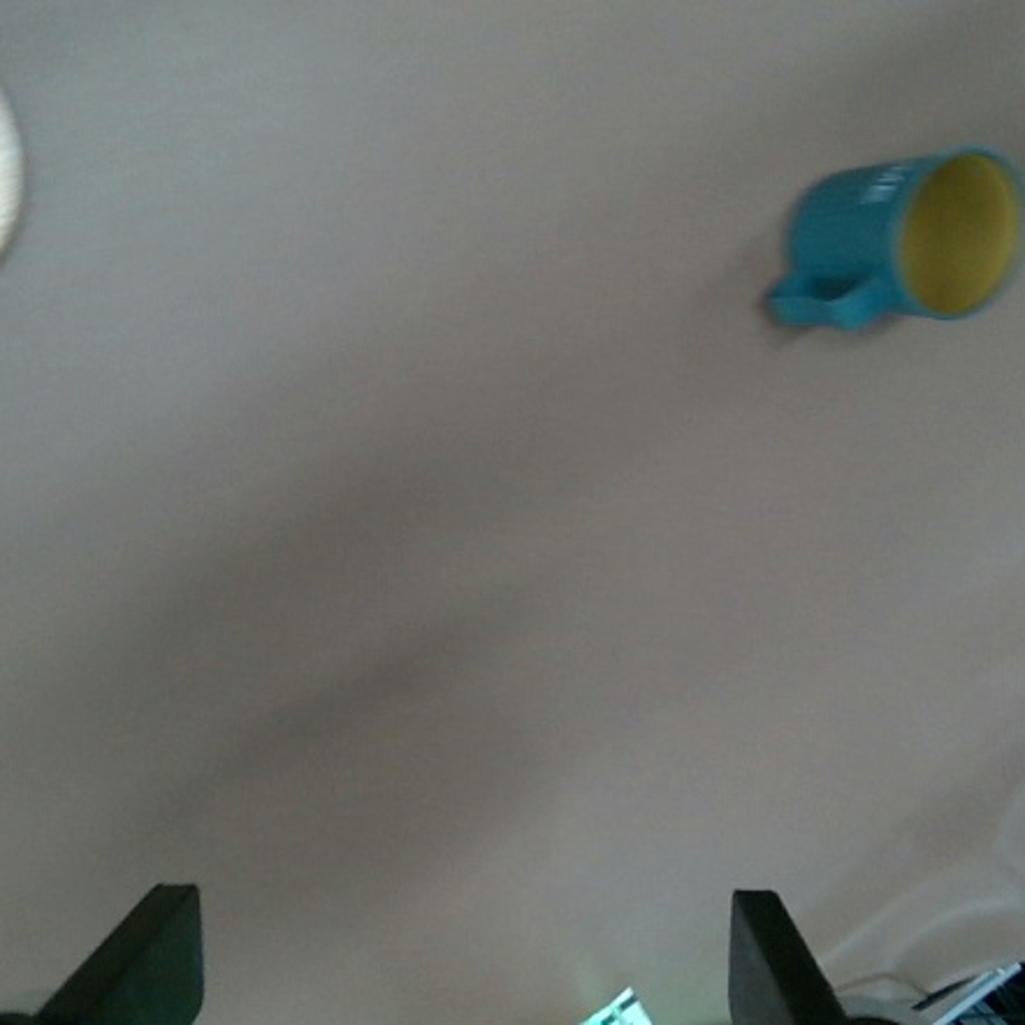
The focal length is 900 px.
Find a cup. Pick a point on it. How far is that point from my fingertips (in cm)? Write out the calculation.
Where the fingertips would meet: at (470, 906), depth ≈ 16.4 cm
Cup: at (877, 253), depth ≈ 44.2 cm
Forward = object depth - fingertip depth = 44.2 - 16.4 = 27.8 cm
Right of the fingertips ≈ 18.4 cm
Down from the fingertips ≈ -21.7 cm
Straight-line distance = √(forward² + right² + down²) = √(27.8² + 18.4² + (-21.7)²) = 39.8 cm
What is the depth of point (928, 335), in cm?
55.9
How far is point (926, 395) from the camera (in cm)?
57.2
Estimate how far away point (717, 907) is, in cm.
65.1
